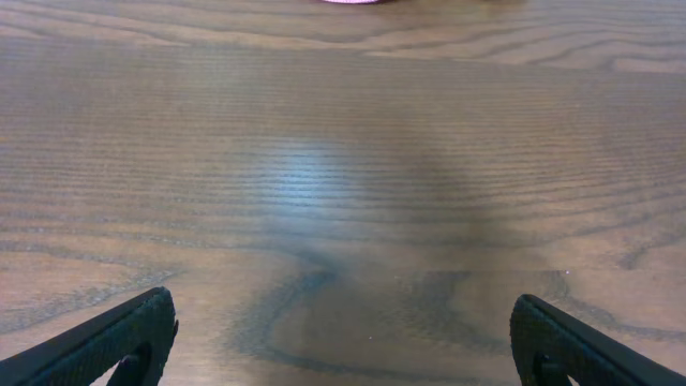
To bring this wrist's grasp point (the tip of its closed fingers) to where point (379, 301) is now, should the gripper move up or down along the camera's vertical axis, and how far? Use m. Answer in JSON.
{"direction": "down", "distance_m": 0.025}

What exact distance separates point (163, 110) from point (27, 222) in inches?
3.96

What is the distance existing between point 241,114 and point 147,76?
0.078 meters

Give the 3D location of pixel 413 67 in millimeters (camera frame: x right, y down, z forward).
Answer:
(59, -101, 281)

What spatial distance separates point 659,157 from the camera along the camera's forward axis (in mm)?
256

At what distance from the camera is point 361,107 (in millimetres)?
254

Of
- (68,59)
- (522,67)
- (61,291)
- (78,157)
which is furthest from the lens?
(522,67)

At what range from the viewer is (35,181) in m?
0.203

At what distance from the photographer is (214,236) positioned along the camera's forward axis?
0.644 feet

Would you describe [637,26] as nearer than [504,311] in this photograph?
No

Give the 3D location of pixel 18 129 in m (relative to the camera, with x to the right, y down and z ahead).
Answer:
(-0.205, -0.040, 0.220)

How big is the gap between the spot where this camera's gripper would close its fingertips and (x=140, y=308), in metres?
0.049

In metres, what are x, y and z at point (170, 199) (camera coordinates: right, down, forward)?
(-0.100, 0.005, 0.205)

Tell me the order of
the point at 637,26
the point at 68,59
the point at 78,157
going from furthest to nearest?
1. the point at 637,26
2. the point at 68,59
3. the point at 78,157

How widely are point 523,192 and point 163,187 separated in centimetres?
22.9

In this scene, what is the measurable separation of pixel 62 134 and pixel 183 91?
0.079 m

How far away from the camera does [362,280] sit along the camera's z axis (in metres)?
0.192

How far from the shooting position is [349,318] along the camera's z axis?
0.181m

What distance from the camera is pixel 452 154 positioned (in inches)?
9.45

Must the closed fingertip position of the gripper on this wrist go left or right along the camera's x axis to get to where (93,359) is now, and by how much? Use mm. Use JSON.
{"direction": "left", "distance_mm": 47}

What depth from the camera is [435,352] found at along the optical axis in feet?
0.581

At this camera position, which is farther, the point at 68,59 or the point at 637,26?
the point at 637,26

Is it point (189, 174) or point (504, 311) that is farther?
point (189, 174)

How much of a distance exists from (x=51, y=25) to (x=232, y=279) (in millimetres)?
257

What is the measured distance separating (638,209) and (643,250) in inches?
1.19

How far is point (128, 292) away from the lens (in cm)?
17.8

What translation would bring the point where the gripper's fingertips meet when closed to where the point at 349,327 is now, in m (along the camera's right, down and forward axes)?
(0.005, 0.035, 0.085)
